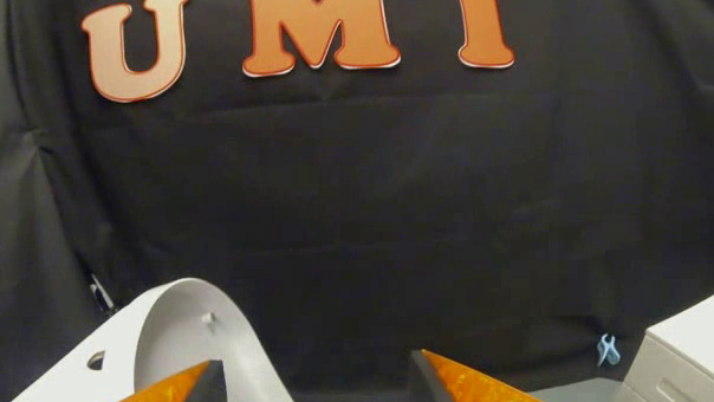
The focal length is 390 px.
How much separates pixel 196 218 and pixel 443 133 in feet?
2.37

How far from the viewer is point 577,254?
1.10m

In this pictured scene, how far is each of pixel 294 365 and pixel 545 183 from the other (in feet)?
3.38

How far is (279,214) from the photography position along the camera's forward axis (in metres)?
1.01

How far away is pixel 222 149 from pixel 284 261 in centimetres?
39.2

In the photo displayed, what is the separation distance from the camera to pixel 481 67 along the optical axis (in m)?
0.98

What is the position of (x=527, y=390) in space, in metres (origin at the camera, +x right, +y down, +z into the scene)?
(0.695, 0.836, 1.242)

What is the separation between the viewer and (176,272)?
1.06m

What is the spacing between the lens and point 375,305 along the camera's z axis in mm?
1106

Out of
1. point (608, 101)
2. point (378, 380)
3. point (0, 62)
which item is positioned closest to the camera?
point (0, 62)

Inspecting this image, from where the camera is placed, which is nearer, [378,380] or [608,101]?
[608,101]

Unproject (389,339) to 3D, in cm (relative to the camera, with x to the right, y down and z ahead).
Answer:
(11.1, 49.8, 114.6)

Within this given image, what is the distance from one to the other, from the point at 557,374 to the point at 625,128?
3.491 ft

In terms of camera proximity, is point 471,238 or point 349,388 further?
point 349,388

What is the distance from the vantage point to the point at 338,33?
92.2 cm

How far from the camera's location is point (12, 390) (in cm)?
57.2

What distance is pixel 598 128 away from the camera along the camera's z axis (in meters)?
1.04

